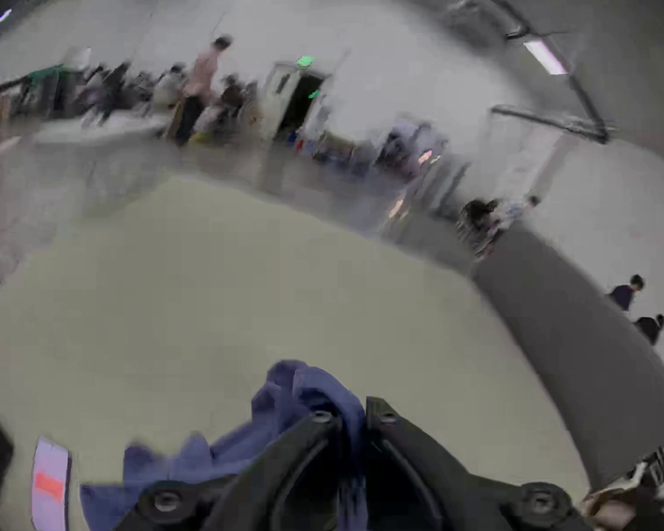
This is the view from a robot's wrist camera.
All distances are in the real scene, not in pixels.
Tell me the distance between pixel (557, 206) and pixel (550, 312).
About 289.8 in, straight-line.
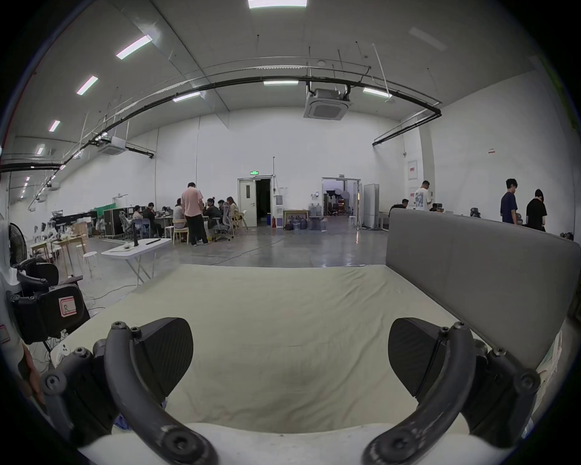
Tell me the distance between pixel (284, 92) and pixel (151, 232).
About 271.9 in, straight-line.
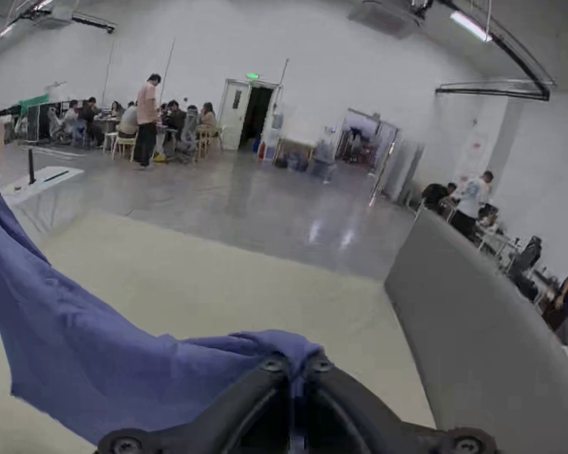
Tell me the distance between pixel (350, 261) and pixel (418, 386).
About 74.4 in, straight-line.
